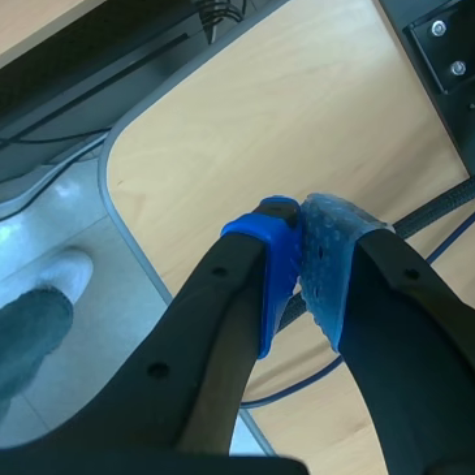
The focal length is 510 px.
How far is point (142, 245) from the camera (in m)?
0.377
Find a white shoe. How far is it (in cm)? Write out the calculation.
Position in the image: (69, 270)
Opposite edges: (48, 262), (88, 282)
Size in the image = sqrt((88 - 48)^2 + (282 - 262)^2) = 45 px
Real size: about 9.6 cm
Distance from the camera = focal length * real size / size in the image = 510 * 9.6 / 45 = 108.8 cm
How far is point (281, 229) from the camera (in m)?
0.113
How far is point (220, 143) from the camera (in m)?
0.365
